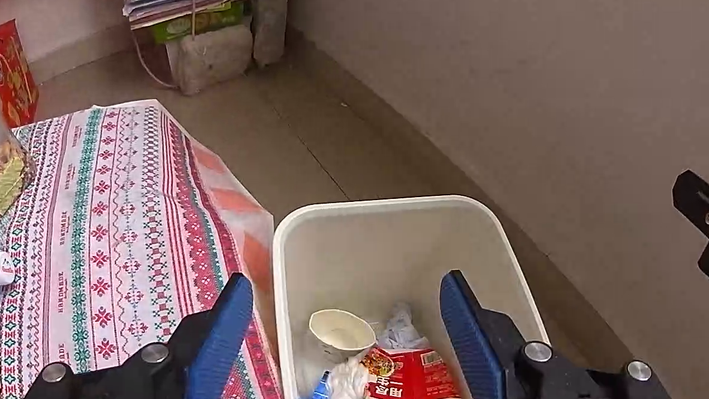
gripper aperture needed for the white paper cup located at (339, 331)?
About 6.5cm.
Which is farther from the spot the photo was taken from, the pale crumpled tissue located at (403, 324) or the bin located at (485, 219)?
The pale crumpled tissue.
What's the camera depth reading for the white paper cup located at (339, 331)?
About 44.4cm.
Could you estimate how far the red packet located at (414, 381) is from the camera?
About 40.0cm.
